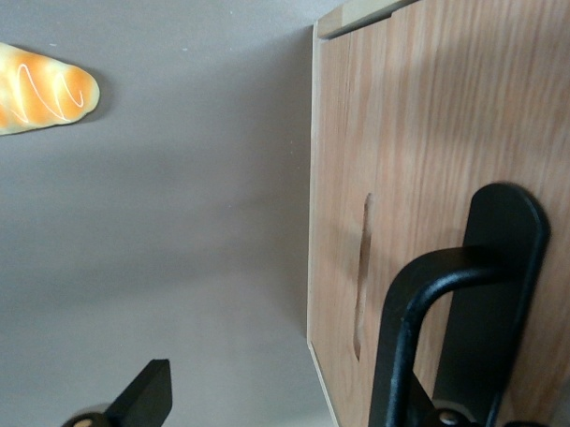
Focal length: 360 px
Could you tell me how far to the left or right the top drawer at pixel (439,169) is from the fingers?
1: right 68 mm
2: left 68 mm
1
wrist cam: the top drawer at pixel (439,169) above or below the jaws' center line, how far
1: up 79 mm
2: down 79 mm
1
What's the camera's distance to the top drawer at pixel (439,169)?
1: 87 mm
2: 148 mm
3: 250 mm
2
